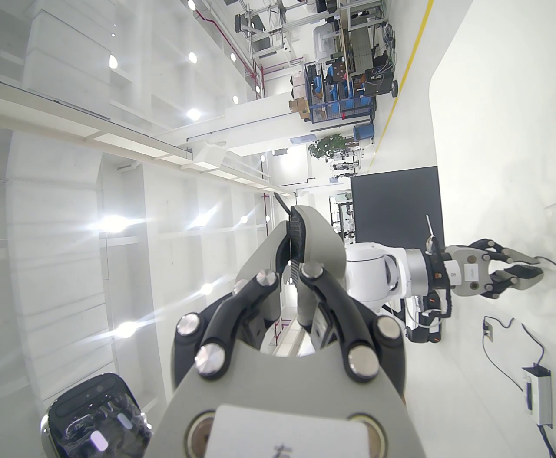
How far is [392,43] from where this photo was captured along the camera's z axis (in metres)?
3.023

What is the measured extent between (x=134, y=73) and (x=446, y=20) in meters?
4.665

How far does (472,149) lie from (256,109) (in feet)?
17.283

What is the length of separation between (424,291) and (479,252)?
96mm

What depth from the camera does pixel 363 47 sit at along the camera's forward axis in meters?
3.403

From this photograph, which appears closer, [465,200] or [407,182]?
[465,200]

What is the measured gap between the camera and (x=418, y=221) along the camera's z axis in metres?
1.637

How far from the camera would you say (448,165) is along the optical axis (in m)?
0.563

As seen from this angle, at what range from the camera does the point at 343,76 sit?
3760 millimetres

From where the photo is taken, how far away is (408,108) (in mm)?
2856

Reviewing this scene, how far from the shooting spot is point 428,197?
161.9cm

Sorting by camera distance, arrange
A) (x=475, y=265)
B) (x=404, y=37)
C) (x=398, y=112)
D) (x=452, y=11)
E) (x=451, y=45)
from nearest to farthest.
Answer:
1. (x=475, y=265)
2. (x=451, y=45)
3. (x=452, y=11)
4. (x=404, y=37)
5. (x=398, y=112)

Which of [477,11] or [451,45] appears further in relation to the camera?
[451,45]

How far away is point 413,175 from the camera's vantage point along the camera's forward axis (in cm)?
163.5

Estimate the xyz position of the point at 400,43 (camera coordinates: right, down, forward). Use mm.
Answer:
(1626, -2512, 2782)

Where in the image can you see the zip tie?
[282,204]

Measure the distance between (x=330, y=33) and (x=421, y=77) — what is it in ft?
7.153

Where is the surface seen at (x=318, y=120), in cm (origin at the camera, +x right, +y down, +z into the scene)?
(76.3, -225.9, 464.3)
